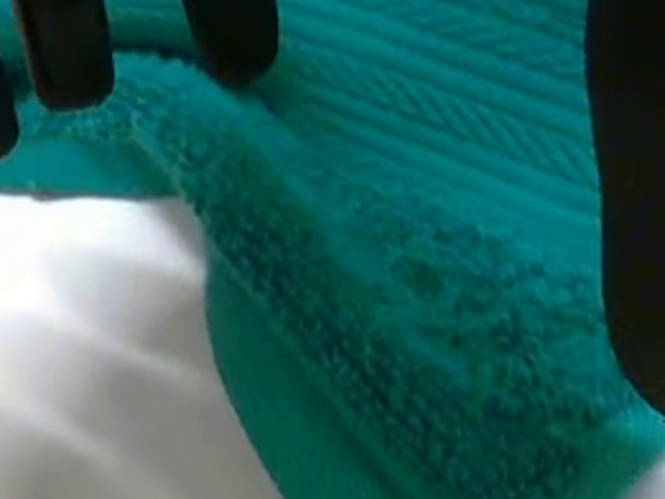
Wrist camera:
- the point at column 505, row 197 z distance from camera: 7.0 in
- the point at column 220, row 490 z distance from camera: 6.7 in
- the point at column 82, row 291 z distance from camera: 8.9 in
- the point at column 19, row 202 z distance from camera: 10.6 in
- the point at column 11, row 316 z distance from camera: 9.2 in
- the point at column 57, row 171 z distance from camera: 10.3 in
